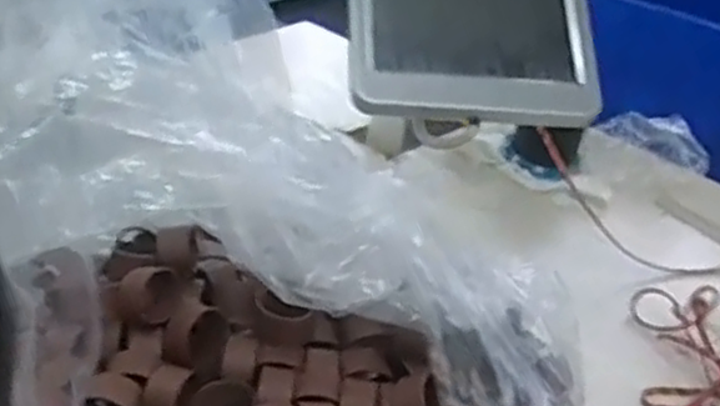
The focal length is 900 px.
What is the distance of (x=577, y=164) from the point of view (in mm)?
763

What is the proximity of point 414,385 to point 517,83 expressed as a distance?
0.182 m

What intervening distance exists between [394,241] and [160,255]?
0.149 meters

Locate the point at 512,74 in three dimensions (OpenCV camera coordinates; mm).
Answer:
(91, -77, 538)

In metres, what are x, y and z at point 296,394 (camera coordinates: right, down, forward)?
(-0.033, 0.099, 0.463)

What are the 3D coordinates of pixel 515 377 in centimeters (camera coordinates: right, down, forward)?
(7.7, 8.7, 45.0)

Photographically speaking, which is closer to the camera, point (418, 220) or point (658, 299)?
point (418, 220)

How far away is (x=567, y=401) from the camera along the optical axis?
1.566 feet

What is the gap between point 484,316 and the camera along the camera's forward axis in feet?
1.528

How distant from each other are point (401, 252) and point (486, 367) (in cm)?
6.9

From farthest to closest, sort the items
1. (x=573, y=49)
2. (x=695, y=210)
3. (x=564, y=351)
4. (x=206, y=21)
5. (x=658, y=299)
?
(x=695, y=210) > (x=658, y=299) > (x=573, y=49) > (x=564, y=351) > (x=206, y=21)

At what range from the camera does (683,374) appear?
570 millimetres

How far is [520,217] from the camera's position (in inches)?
28.07

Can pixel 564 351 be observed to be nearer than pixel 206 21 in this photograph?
No

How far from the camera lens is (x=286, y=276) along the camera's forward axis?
1.518 ft

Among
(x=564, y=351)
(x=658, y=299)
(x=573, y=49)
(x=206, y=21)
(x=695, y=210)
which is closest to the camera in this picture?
(x=206, y=21)

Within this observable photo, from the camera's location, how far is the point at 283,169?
0.453 meters

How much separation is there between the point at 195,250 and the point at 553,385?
0.700 feet

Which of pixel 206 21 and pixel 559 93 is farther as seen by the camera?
pixel 559 93

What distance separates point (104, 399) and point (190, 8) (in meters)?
0.201

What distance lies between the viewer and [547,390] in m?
0.462

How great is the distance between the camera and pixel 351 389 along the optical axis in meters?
0.470

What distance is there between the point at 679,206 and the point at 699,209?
0.050 feet
